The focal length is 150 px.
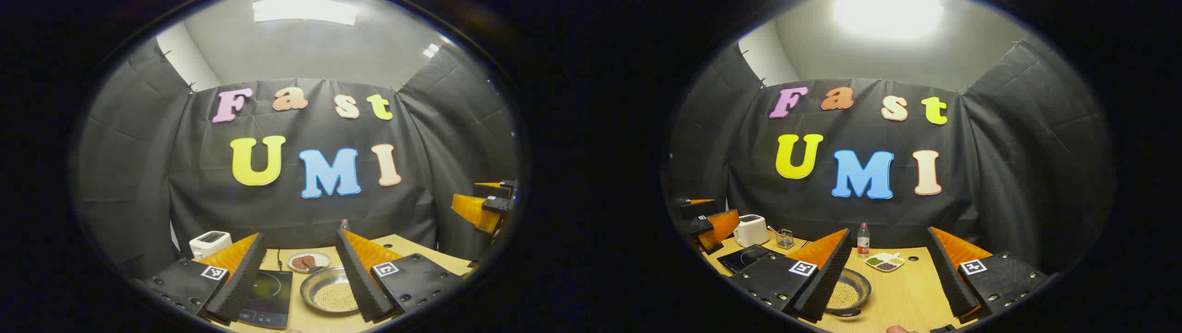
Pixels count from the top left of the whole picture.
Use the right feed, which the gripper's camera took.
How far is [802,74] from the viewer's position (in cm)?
180.8

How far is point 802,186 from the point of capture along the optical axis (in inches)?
30.87

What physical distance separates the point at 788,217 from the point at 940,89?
160.1 cm

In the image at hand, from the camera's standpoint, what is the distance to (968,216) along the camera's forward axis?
765 mm

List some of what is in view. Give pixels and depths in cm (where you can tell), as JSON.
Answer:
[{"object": "white toaster", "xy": [750, 229]}, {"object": "wire basket", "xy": [785, 238]}, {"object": "pot", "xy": [851, 288]}, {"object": "water bottle", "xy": [863, 241]}, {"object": "divided dish", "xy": [885, 261], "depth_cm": 57.8}, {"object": "dark handle", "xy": [846, 314]}]

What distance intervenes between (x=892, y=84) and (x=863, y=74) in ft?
5.313

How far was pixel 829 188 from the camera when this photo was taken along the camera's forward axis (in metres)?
0.804

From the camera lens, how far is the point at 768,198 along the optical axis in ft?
2.370

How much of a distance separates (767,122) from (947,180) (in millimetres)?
1367

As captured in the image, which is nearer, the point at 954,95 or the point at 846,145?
the point at 846,145

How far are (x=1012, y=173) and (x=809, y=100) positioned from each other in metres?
1.471

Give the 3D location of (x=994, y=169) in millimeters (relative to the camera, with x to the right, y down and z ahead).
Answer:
(608, -5, 678)

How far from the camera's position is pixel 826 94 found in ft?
3.123

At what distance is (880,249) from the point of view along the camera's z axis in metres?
0.731

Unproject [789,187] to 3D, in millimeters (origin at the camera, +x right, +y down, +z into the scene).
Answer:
(-607, 121, 768)

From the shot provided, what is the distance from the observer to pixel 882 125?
3.024 ft

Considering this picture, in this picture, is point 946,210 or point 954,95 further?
point 954,95

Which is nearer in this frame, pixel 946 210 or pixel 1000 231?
pixel 1000 231
